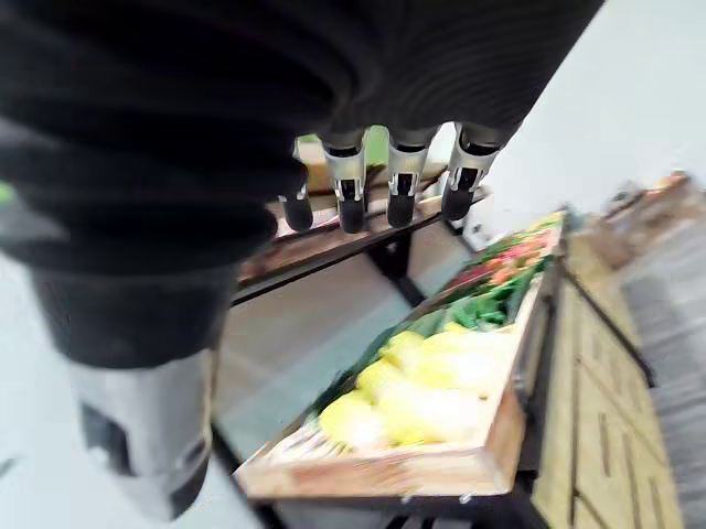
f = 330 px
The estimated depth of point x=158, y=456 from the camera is seven centimetres.
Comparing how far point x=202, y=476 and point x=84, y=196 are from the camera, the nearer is point x=84, y=196.
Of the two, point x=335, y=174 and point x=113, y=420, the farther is point x=335, y=174.
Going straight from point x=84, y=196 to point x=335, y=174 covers twelve centimetres.
